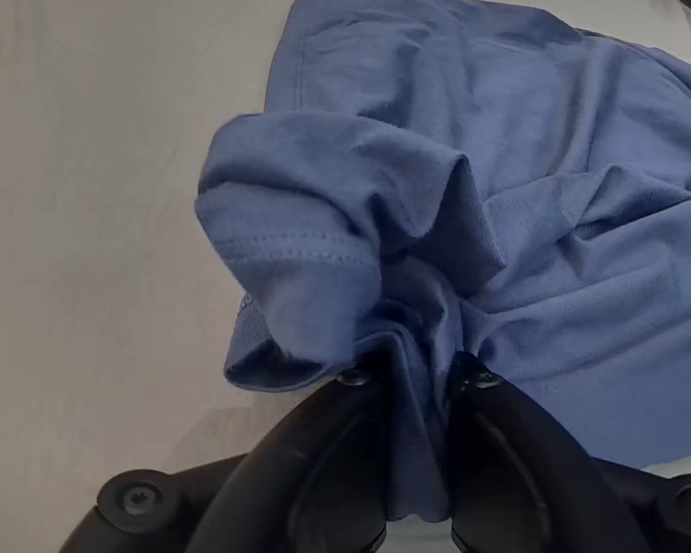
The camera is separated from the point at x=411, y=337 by 12.1 centimetres.
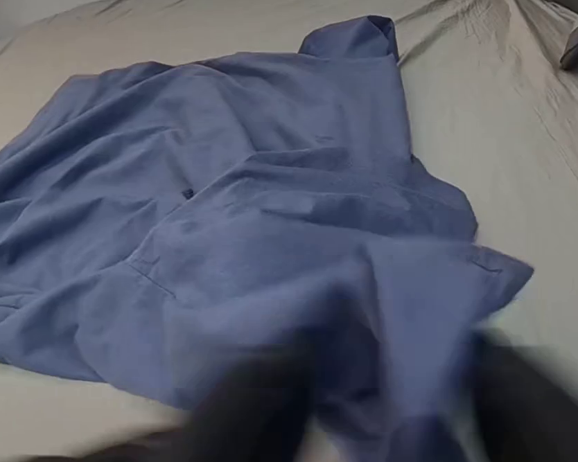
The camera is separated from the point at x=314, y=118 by 35.6 centimetres.
